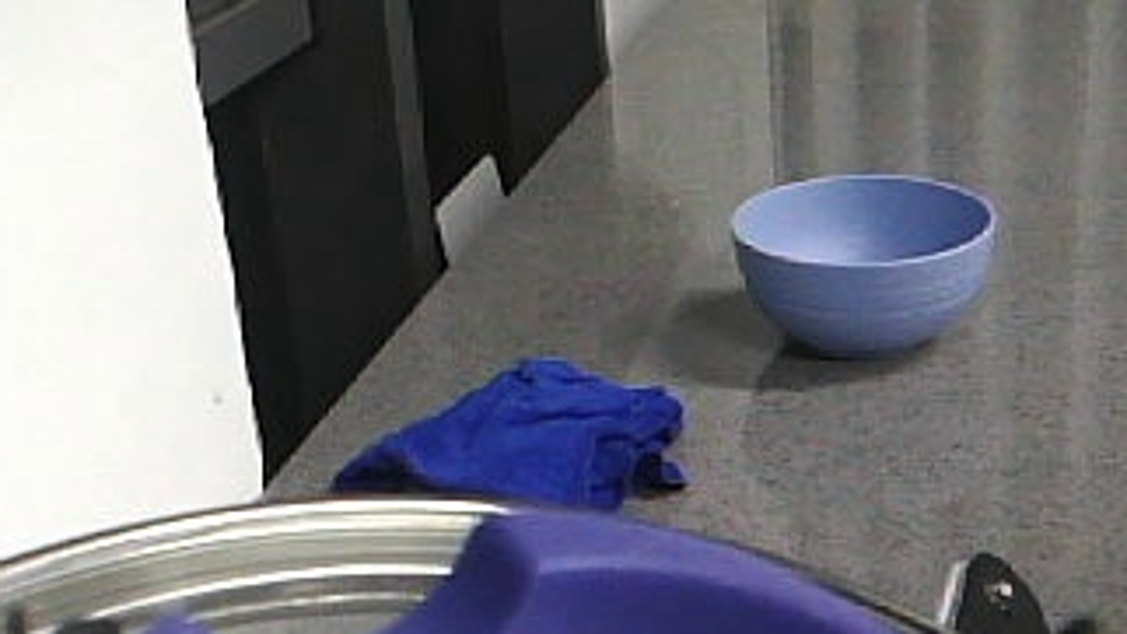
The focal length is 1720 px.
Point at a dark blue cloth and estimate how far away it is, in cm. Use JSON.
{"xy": [554, 432], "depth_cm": 84.4}
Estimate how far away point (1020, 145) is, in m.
1.314
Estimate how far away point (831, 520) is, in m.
0.805
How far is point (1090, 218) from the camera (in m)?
1.147
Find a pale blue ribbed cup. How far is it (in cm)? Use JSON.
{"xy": [866, 299], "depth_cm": 91.5}
